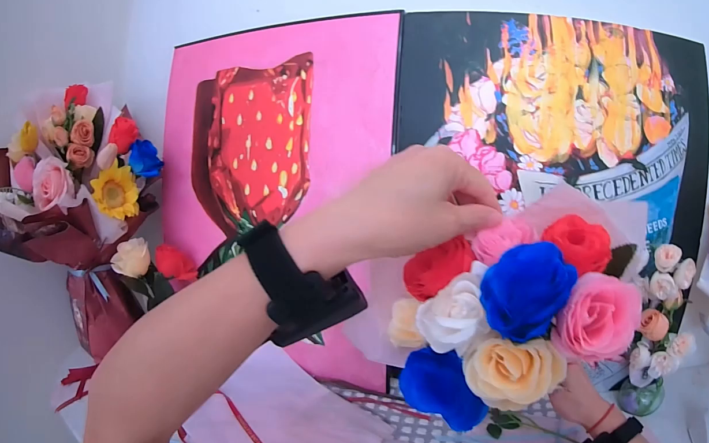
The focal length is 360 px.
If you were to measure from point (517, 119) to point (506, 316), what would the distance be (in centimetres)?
30.7

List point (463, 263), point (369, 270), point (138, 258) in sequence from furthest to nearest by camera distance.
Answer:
point (138, 258), point (369, 270), point (463, 263)

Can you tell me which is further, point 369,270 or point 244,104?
point 244,104

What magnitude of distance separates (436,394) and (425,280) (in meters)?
0.08

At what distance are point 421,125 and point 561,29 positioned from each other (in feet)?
0.76

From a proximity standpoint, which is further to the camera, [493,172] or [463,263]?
[493,172]

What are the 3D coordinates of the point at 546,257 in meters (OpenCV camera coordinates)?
(0.109, 0.023, 0.182)

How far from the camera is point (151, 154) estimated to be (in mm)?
489

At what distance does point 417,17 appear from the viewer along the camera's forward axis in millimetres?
415

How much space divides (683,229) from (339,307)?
1.573 feet

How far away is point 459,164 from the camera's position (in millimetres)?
203

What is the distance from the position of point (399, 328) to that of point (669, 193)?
410 mm

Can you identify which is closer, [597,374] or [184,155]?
[597,374]

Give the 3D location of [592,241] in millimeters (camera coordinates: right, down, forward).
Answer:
(146, 16, 184)

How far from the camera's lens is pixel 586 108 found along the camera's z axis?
1.178ft

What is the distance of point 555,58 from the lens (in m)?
0.36

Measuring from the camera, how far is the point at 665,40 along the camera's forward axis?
11.61 inches

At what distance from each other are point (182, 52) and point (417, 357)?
2.035 ft

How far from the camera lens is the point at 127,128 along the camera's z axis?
454mm

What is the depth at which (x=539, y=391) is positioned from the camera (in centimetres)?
16.7

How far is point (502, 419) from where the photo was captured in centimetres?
41.9

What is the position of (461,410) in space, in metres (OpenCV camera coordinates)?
(0.063, 0.125, 0.201)

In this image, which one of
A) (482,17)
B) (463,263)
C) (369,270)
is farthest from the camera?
(482,17)
